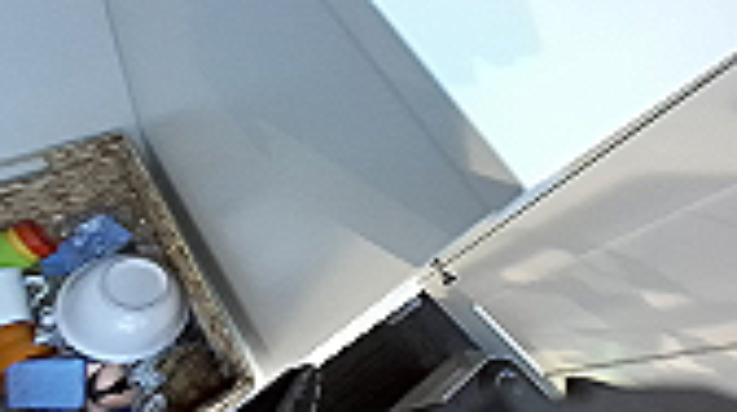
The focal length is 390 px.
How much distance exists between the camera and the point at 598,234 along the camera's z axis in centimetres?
53.4

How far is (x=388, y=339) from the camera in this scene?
0.90 m

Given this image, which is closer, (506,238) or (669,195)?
(669,195)

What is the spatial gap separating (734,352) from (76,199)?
1.00 m

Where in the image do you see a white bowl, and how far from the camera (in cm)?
(120,309), 59.3 cm

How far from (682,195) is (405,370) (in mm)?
637

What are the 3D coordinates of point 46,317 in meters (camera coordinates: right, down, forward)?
(-0.488, 0.155, 0.601)

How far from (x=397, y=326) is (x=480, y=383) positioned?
0.986 ft

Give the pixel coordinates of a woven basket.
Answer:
[133,186]

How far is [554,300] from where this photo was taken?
0.67m

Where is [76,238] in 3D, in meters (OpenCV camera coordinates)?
(-0.483, 0.037, 0.660)

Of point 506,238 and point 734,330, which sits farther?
point 506,238

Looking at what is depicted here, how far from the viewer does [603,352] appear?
0.66m

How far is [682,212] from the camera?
0.44 metres

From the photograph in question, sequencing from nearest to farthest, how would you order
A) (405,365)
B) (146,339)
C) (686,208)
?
(686,208) → (146,339) → (405,365)

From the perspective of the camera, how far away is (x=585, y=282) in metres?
0.60

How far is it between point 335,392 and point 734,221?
706 millimetres

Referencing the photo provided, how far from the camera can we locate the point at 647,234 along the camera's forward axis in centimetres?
48.7

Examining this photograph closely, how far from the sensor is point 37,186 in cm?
61.9
